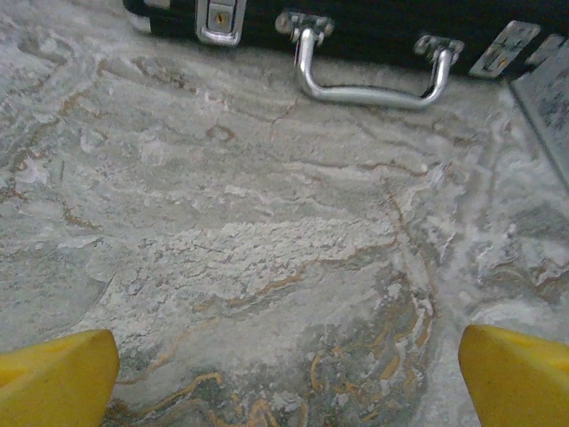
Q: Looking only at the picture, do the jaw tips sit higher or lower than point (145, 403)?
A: higher
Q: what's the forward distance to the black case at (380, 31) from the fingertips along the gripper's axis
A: ~173 millimeters
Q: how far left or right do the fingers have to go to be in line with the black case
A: right 58 millimeters
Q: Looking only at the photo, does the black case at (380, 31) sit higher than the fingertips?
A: yes
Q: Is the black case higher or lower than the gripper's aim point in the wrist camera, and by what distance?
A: up 83 millimeters
